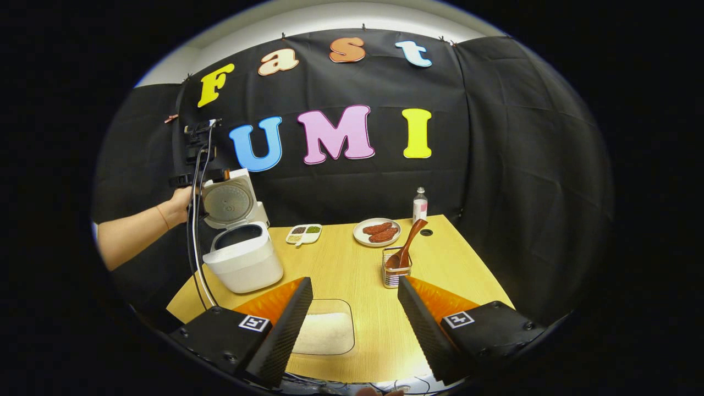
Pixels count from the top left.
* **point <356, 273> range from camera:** 514 millimeters.
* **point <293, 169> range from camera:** 838 millimeters.
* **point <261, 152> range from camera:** 785 millimeters.
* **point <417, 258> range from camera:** 542 millimeters.
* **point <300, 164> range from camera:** 830 millimeters.
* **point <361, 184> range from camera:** 890 millimeters.
